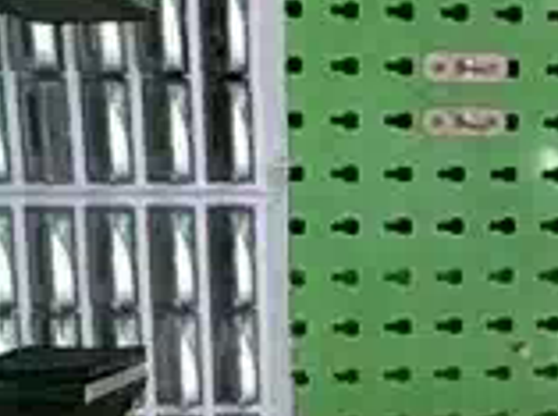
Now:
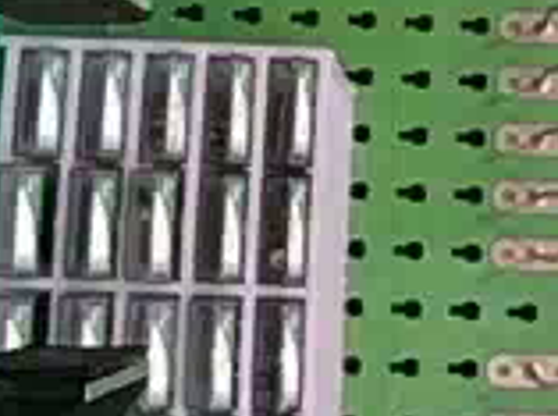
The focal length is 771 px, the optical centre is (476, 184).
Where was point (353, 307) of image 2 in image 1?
[293, 8]
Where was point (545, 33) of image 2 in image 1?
out of view
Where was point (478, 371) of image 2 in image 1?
[413, 68]
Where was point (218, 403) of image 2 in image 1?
[170, 64]
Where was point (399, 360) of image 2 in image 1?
[340, 59]
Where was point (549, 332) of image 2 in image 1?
[480, 32]
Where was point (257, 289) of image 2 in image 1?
out of view
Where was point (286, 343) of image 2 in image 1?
[231, 7]
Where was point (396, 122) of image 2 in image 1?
out of view
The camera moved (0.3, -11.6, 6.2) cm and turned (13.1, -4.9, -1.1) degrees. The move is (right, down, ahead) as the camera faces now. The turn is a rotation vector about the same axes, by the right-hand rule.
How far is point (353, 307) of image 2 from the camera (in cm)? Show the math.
Match in image 1: (293, 8)
Lens distortion: small
Without the rotation = (293, 8) rotated by (-13.1, 4.9, 1.1) degrees = (367, 186)
Shift in y = 186 - 307 = -121 px
Pixels from centre = 186 - 184 = 2 px
Depth = (focal length * move down - pixels from centre * move ahead) / shift = (771 * (-11.6) - 2 * 6.2) / (-121) = (-8943.6 - 12.4) / (-121) = -8956 / (-121) = 74.0 cm
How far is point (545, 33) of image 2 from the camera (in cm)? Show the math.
Match in image 1: out of view, so can't triangulate
Depth ~ 76.7 cm
